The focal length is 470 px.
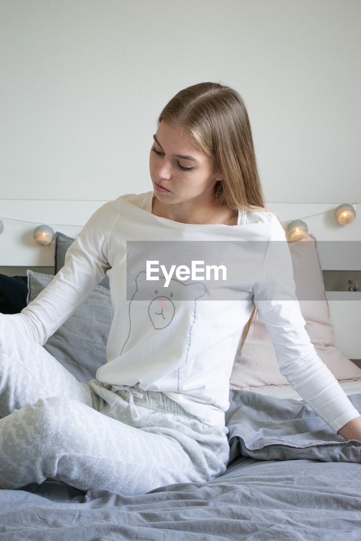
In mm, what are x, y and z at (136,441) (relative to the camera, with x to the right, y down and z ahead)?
(-81, 314, 865)

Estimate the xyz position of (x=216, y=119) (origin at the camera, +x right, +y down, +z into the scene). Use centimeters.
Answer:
(8, -33, 104)

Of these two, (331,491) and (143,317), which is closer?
(331,491)

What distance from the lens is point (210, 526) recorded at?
0.67 meters

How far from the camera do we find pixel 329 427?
3.52 ft

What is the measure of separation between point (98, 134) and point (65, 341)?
967 millimetres

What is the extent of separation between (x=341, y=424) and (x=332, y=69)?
1650 mm

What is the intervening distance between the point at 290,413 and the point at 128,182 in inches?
48.8

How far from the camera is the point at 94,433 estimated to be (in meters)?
0.80

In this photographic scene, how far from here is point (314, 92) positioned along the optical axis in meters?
2.08

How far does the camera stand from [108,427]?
32.8 inches

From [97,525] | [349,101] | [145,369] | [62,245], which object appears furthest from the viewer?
[349,101]

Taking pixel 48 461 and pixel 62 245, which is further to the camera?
pixel 62 245

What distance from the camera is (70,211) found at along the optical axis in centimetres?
197

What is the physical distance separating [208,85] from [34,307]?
0.65 metres

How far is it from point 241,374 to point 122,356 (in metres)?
0.65

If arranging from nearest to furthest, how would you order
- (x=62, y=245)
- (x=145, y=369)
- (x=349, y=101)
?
(x=145, y=369) < (x=62, y=245) < (x=349, y=101)

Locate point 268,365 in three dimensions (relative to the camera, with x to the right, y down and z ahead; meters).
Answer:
(0.30, 0.33, 1.62)

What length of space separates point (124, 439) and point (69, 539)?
23 centimetres

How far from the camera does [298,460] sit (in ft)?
3.14

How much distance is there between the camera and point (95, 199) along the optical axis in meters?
2.03

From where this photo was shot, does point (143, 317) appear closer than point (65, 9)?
Yes

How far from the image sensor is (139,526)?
67cm
